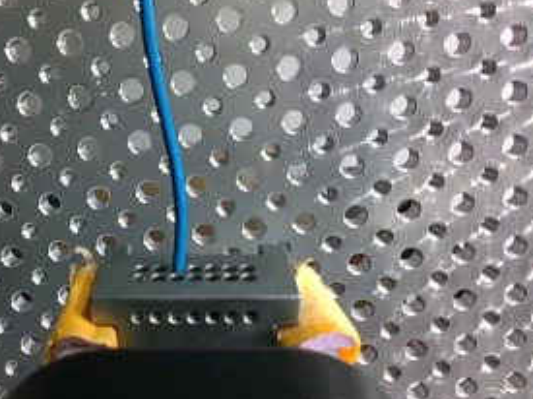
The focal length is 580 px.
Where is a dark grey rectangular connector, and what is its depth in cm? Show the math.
Position in the image: (219, 305)
Endpoints: (92, 296), (297, 296)
Span in pixels = 297 - 92 = 205 px
Physical span: about 4.1 cm
Depth = focal length * physical span / span in pixels = 580 * 4.1 / 205 = 11.6 cm
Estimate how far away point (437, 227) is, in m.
0.23
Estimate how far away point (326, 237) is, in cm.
23.3
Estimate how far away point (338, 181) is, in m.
0.23
